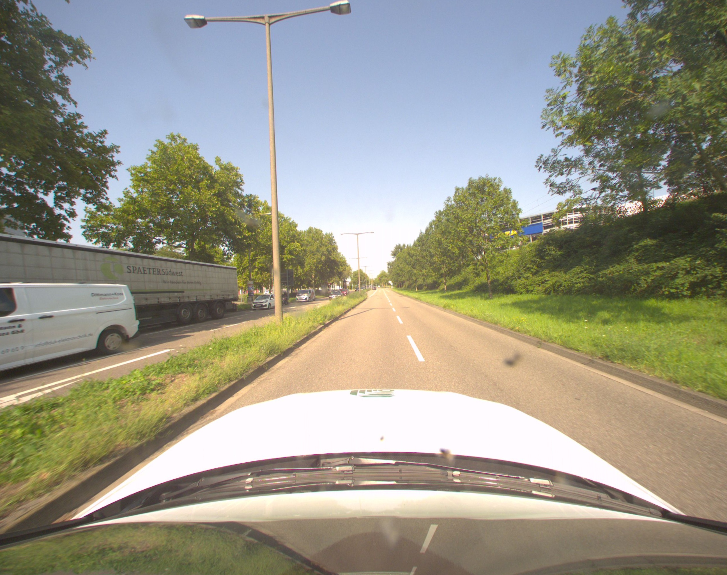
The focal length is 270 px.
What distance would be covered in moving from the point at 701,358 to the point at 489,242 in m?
17.3

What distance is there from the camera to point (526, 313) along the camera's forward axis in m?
11.1

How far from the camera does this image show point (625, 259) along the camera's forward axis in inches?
529

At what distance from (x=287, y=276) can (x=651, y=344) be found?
43062mm

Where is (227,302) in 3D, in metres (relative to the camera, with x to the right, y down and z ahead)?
(-10.06, 1.16, 19.35)

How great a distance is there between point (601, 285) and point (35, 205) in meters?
26.0

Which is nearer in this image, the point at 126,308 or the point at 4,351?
the point at 4,351

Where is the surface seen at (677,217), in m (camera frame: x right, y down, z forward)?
(15.49, -3.40, 13.65)

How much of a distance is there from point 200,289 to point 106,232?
943 cm

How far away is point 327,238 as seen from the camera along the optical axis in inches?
2359

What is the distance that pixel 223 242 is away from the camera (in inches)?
961

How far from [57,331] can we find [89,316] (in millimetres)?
748

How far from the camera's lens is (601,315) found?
9.04m

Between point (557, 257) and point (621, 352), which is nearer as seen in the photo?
point (621, 352)

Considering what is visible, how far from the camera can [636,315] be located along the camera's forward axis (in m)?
8.12

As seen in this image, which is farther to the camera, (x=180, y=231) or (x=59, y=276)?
(x=180, y=231)

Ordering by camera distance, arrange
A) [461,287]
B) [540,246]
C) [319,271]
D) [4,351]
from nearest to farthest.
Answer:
[4,351] → [540,246] → [461,287] → [319,271]

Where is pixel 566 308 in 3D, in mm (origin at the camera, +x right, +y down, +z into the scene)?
(7769, 885, 10697)

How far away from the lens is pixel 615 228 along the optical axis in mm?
14733

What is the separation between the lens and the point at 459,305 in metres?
16.6

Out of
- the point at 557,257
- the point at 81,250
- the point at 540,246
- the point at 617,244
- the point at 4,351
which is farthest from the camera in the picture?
the point at 540,246

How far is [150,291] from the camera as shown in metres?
12.2

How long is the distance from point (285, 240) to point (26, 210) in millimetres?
23385
